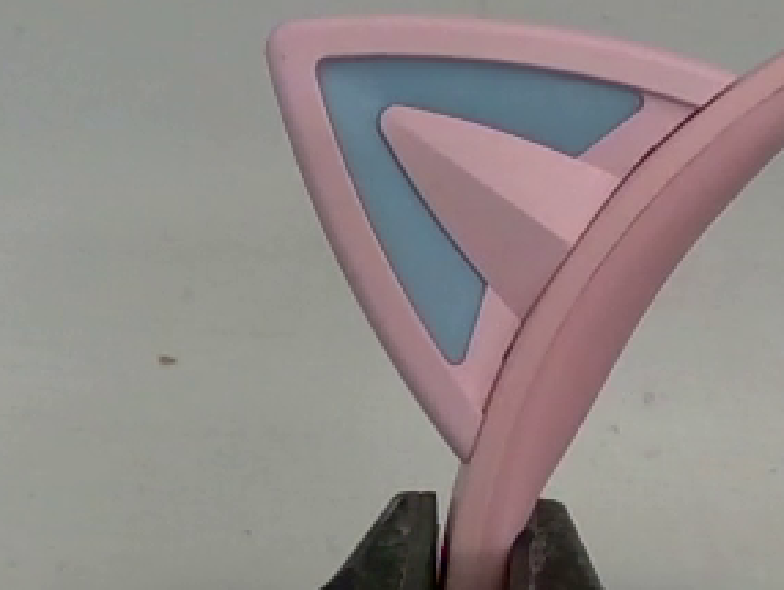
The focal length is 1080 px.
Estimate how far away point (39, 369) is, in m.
0.440
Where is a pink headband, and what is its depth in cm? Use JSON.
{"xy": [574, 234], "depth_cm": 12.1}
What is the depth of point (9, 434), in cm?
43.3
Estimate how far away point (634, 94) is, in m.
0.121
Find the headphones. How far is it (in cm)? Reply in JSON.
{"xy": [511, 179], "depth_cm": 12.1}
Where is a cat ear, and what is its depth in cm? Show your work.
Pixel: (464, 146)
Edges: (271, 38), (569, 248)
Apparent span = √((569 − 271)² + (248 − 38)²) = 365 px
True span ≈ 4.1 cm
Distance from the camera = focal length × true span ÷ apparent span = 1080 × 4.1 ÷ 365 = 12.1 cm
